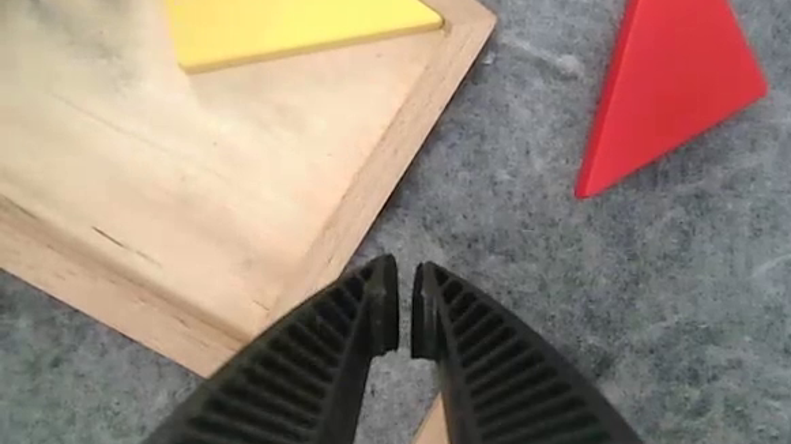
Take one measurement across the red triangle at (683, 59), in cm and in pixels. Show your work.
Physical span ≈ 4.9 cm
Edge pixels: (616, 40), (767, 83)
Span in pixels = √((767 − 616)² + (83 − 40)²) = 157 px
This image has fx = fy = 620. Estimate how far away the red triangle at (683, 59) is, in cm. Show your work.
Depth = focal length × physical span / span in pixels = 620 × 4.9 / 157 = 19.4 cm
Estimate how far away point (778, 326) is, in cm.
19.6
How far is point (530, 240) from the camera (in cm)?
18.2
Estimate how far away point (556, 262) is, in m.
0.184
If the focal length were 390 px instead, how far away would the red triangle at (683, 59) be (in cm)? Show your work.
Depth = focal length × physical span / span in pixels = 390 × 4.9 / 157 = 12.2 cm
